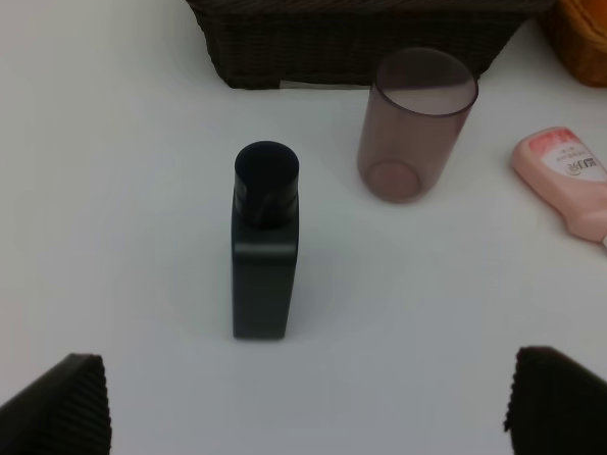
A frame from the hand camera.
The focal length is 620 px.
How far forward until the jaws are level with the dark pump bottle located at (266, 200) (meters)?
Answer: That'd be 0.158 m.
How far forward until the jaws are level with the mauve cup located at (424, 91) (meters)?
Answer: That'd be 0.314 m.
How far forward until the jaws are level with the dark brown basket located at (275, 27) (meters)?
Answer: That'd be 0.383 m.
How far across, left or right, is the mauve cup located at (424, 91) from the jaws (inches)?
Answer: Around 3.5 in to the right.
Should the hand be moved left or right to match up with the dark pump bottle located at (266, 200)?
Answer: Looks like left.
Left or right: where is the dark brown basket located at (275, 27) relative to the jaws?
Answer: Hmm, left.
